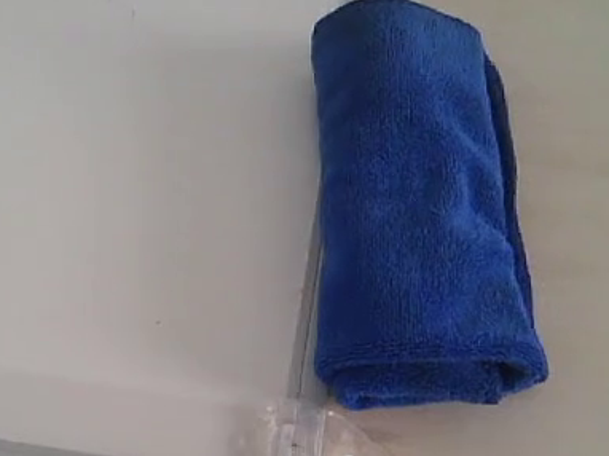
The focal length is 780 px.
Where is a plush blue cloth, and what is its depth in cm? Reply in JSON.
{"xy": [426, 314], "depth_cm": 25.0}
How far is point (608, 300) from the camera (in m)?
0.293
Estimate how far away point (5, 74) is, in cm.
35.9
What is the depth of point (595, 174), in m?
0.313
